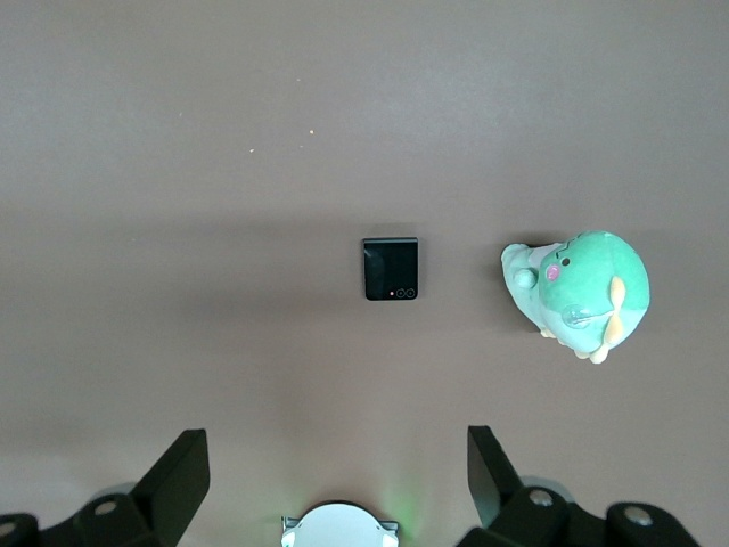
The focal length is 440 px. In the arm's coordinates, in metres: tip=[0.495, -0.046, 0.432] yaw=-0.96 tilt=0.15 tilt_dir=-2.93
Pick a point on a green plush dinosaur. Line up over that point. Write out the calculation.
Green plush dinosaur: at (581, 291)
Spot straight below the gripper: (374, 238)
Offset right in the picture ≈ 0.201 m
Offset up in the picture ≈ -0.022 m
Picture right, in the arm's axes = (cos(yaw), sin(yaw)) = (cos(-0.96), sin(-0.96)) = (0.574, -0.819)
Picture up, in the arm's axes = (-sin(yaw), cos(yaw)) = (0.819, 0.574)
Move = offset right × picture right + offset up × picture up = 0.201 × (0.574, -0.819) + (-0.022) × (0.819, 0.574) = (0.097, -0.177) m
New position = tip + move = (0.495, -0.046) + (0.097, -0.177) = (0.592, -0.223) m
Length of the move = √(0.097² + (-0.177)²) = 0.202 m
Lined up before the move (within 0.02 m)? 0.202 ≥ 0.02, so no
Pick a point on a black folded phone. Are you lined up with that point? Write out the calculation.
Black folded phone: at (390, 268)
Spot straight below the gripper: (374, 238)
Offset right in the picture ≈ 0.020 m
Offset up in the picture ≈ -0.039 m
Picture right, in the arm's axes = (cos(yaw), sin(yaw)) = (cos(-0.96), sin(-0.96)) = (0.574, -0.819)
Picture up, in the arm's axes = (-sin(yaw), cos(yaw)) = (0.819, 0.574)
Move = offset right × picture right + offset up × picture up = 0.020 × (0.574, -0.819) + (-0.039) × (0.819, 0.574) = (-0.020, -0.039) m
New position = tip + move = (0.495, -0.046) + (-0.020, -0.039) = (0.475, -0.085) m
Length of the move = √((-0.020)² + (-0.039)²) = 0.044 m
Lined up (within 0.02 m)? 0.044 ≥ 0.02, so no
